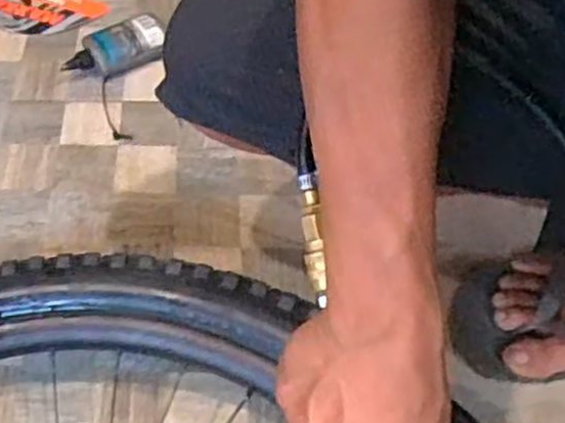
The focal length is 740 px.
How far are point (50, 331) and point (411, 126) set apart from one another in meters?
0.344

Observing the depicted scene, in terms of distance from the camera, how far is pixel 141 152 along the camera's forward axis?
0.792m

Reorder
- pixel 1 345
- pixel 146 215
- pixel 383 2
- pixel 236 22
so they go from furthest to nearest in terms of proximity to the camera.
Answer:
pixel 146 215 → pixel 1 345 → pixel 236 22 → pixel 383 2

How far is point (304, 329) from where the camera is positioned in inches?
17.20

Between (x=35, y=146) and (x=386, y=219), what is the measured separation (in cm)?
51.0

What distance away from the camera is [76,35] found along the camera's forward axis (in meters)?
0.887

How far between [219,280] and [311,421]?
0.605 feet

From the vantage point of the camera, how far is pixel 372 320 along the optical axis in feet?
1.335

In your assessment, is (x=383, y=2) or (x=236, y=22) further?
(x=236, y=22)

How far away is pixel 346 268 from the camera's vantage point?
0.408 meters

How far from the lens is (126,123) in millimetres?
818

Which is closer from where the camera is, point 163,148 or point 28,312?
point 28,312

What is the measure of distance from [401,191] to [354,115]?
1.76 inches

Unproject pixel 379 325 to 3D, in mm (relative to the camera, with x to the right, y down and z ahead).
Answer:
(48, 58, 406)

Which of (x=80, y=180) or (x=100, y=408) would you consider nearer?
(x=100, y=408)

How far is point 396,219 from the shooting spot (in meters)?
0.394

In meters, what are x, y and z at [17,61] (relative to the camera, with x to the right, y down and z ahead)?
(-0.322, -0.183, 0.858)

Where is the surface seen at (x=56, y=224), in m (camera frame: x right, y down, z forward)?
(-0.226, 0.014, 0.723)

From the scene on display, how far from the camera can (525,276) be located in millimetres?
736

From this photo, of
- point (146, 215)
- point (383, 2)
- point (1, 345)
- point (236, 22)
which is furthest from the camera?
point (146, 215)

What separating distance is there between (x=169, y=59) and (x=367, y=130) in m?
0.188

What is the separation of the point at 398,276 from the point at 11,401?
0.379 m

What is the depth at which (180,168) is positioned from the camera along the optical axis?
786mm
